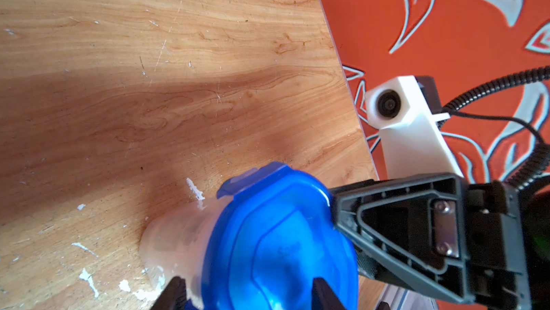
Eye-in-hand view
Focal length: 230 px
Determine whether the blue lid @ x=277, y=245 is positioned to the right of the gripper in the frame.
yes

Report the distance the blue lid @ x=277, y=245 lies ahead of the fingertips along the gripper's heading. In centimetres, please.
0.8cm

